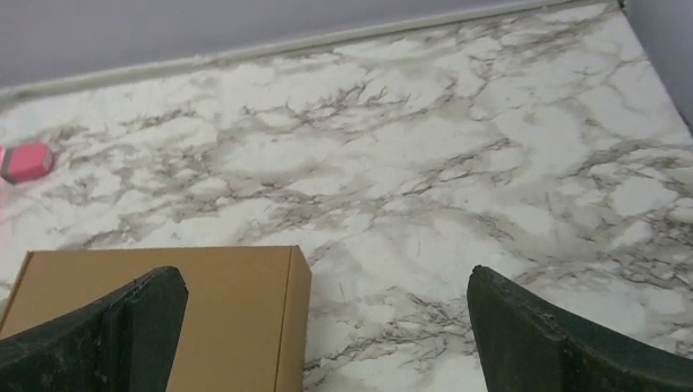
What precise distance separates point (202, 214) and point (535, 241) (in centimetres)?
33.4

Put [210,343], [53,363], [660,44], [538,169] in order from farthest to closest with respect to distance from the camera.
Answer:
[660,44] > [538,169] > [210,343] > [53,363]

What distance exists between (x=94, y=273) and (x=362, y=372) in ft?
0.81

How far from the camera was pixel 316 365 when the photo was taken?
41.7cm

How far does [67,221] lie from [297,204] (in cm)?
26.4

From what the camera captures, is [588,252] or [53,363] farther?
[588,252]

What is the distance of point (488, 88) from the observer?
55.5 cm

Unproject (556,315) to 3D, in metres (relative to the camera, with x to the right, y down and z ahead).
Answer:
(0.043, 0.025, 0.100)

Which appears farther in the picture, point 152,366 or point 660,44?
point 660,44

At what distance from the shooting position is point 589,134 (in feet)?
1.65

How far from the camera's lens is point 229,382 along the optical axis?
1.170 ft

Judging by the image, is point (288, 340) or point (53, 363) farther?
point (288, 340)

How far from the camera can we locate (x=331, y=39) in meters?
0.64

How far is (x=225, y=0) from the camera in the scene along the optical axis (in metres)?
0.61

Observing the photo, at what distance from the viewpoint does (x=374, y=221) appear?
0.48 meters

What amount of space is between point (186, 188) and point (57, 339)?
47.4 cm

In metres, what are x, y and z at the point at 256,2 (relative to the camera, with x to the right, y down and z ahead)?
(-0.112, -0.239, 0.616)

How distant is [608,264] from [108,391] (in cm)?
43.0

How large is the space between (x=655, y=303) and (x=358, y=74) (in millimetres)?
390

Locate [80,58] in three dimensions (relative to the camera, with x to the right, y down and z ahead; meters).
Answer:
(-0.360, -0.186, 0.665)

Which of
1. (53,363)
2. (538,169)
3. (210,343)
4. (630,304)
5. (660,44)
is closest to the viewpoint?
(53,363)

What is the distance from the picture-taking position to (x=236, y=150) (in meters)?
0.56

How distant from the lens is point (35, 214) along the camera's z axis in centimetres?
55.5
